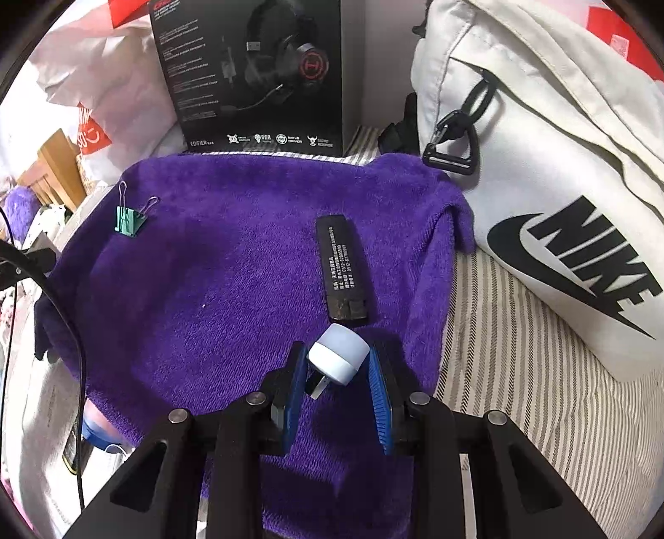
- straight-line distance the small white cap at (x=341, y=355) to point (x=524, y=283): 5.5 inches
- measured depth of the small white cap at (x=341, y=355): 4.2 inches
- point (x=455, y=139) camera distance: 4.7 inches
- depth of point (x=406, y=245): 6.4 inches
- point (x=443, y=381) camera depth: 4.9 inches
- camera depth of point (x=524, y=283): 5.8 inches
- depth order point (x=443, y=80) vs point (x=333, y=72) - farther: point (x=333, y=72)
